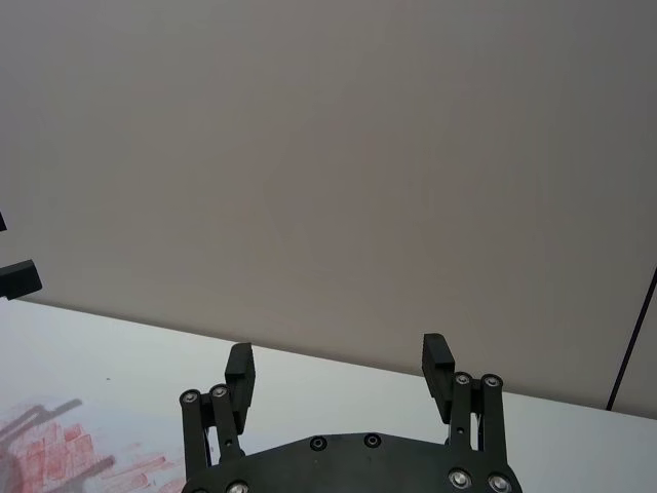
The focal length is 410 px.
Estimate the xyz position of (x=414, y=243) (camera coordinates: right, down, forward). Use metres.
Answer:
(0.079, -0.002, 0.375)

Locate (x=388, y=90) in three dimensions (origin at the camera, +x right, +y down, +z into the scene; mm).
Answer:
(49, -128, 331)

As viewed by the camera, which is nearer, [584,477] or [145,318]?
[584,477]

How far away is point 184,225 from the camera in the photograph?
1.472 feet

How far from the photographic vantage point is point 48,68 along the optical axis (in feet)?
1.386

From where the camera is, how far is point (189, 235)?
0.451 meters

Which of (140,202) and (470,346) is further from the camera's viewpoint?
(140,202)

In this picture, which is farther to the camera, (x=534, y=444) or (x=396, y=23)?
(x=534, y=444)

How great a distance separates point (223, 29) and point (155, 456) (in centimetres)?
37.1

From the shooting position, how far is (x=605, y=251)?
327 millimetres

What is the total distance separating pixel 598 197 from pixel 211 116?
0.343 metres

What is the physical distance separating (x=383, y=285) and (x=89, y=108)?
14.20 inches

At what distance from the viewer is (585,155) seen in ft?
1.002

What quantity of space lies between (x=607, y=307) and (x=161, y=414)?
0.410m

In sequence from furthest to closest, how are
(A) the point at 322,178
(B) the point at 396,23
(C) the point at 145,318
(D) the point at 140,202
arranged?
(C) the point at 145,318
(D) the point at 140,202
(A) the point at 322,178
(B) the point at 396,23

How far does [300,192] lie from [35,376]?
335 mm

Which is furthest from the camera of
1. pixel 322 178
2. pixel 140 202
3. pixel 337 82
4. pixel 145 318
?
pixel 145 318

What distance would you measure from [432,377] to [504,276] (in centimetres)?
23.9

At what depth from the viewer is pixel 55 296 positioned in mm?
566

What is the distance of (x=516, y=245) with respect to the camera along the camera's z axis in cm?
34.7

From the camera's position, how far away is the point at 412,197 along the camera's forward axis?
35.9cm

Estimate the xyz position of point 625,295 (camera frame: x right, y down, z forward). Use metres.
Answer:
(0.249, 0.041, 0.335)

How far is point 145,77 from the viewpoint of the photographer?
39.3cm
